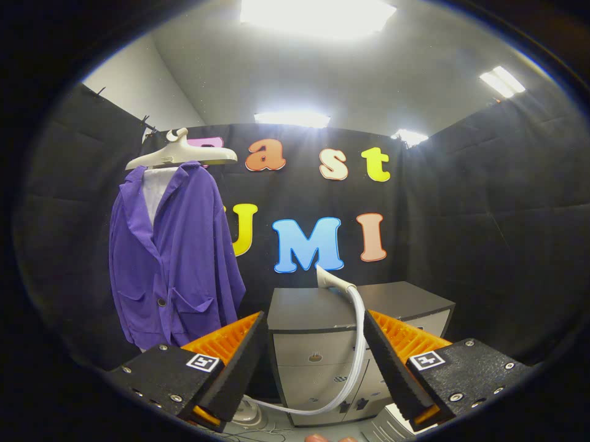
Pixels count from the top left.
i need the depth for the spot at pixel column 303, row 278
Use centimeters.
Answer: 97.6 centimeters
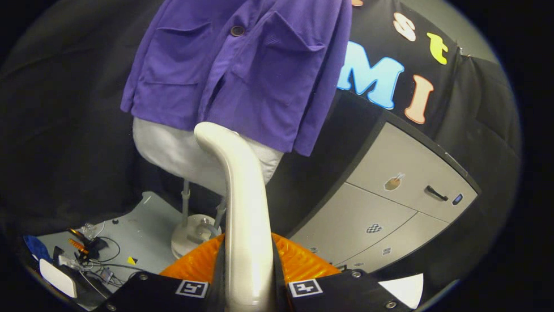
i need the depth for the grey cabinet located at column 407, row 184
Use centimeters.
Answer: 32.4 centimeters
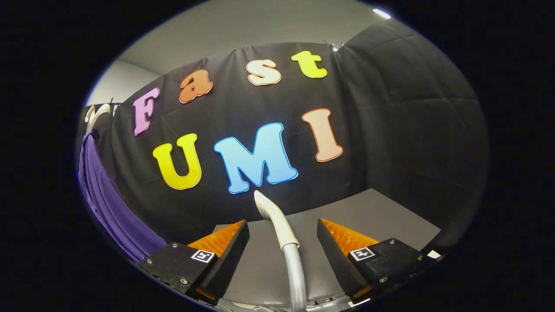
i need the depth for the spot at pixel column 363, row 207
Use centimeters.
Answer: 32.2 centimeters
